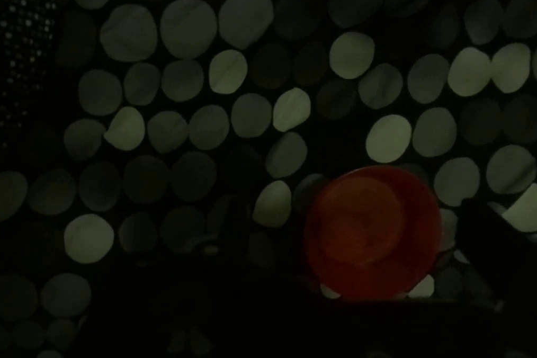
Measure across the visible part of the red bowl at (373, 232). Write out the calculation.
True size ~ 12.0 cm
Edge pixels: (304, 235), (441, 230)
Apparent size = sqrt((441 - 304)**2 + (235 - 230)**2) = 137 px
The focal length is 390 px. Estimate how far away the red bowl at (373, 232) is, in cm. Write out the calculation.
Depth = focal length * true size / apparent size = 390 * 12.0 / 137 = 34.2 cm
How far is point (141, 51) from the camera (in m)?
0.356
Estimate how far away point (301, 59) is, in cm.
35.6
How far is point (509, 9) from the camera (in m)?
0.351
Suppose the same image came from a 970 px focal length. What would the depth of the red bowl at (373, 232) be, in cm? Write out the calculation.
Depth = focal length * true size / apparent size = 970 * 12.0 / 137 = 85.0 cm
